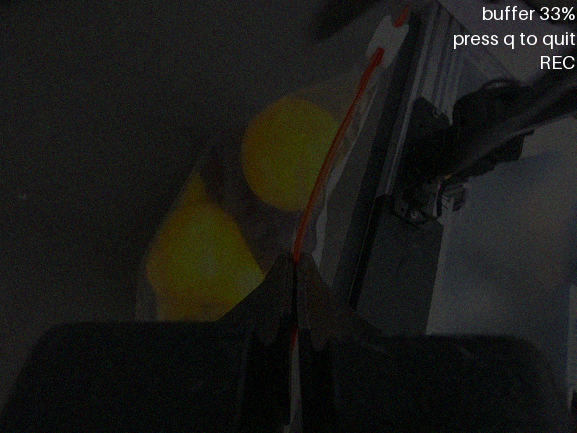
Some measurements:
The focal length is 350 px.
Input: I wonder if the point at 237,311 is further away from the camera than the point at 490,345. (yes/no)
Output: yes
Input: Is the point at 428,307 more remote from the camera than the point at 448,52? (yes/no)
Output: no
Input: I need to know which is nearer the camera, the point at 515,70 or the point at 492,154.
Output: the point at 492,154
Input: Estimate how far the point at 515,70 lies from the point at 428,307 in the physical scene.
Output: 51.0 cm
